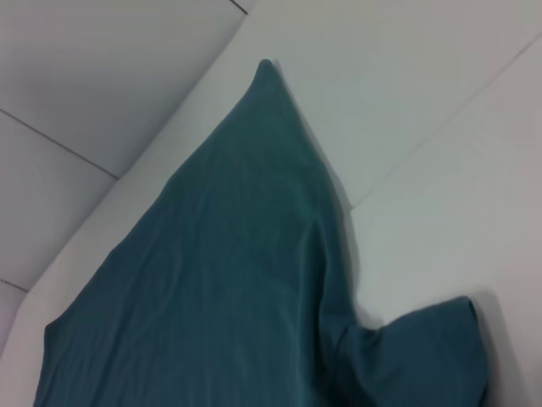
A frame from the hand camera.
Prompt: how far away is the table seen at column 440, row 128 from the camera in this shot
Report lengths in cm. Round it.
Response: Depth: 33 cm.

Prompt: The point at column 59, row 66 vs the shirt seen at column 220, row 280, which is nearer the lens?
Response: The shirt seen at column 220, row 280 is in front.

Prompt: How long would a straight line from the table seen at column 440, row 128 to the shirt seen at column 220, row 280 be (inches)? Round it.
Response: Roughly 9 in in a straight line.

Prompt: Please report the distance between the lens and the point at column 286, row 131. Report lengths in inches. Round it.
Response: That's 19 in.

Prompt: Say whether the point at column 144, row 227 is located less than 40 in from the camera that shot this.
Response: yes

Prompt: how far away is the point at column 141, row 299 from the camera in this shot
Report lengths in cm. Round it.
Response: The point at column 141, row 299 sits about 57 cm away.

